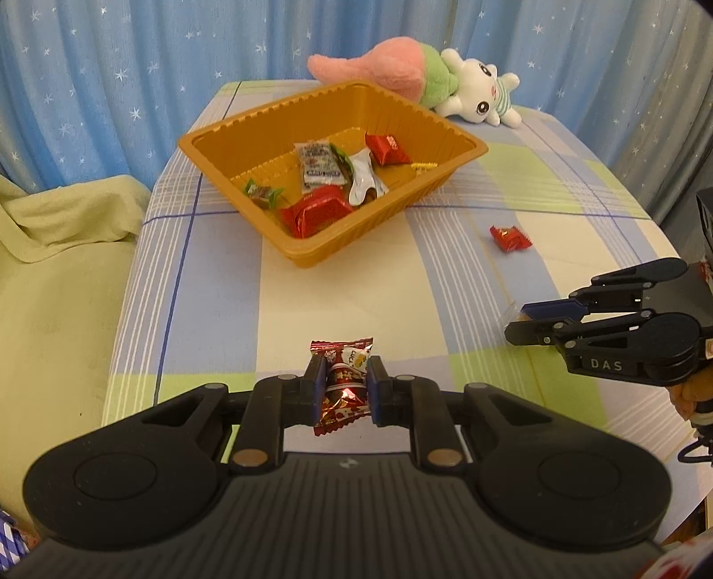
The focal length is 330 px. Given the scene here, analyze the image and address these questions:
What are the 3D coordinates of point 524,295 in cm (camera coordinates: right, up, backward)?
(17.2, -1.3, -29.3)

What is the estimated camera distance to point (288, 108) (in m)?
0.352

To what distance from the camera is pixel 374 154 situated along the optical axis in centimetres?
36.7

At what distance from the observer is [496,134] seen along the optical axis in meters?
0.510

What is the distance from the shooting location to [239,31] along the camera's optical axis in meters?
0.524

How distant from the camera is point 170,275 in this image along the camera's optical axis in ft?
0.889

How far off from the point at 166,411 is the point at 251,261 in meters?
0.224

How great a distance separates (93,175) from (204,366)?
921mm

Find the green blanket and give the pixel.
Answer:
[58, 276]

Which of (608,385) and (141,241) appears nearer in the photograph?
(608,385)

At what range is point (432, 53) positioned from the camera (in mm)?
438

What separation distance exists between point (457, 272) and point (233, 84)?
0.591 meters

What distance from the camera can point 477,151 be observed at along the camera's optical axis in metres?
0.323

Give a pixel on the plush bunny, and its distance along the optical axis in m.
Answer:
[479,95], 0.471 m

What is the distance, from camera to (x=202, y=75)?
598 mm

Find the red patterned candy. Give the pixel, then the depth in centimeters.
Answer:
[344, 379], 14.4 centimeters

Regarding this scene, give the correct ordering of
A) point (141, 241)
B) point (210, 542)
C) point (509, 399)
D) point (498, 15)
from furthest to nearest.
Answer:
point (498, 15) → point (141, 241) → point (509, 399) → point (210, 542)

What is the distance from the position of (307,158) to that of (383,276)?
0.529 feet

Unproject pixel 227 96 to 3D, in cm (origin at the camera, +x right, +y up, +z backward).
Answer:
(-22.8, 34.9, -52.5)

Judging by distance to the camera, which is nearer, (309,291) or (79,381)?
(309,291)
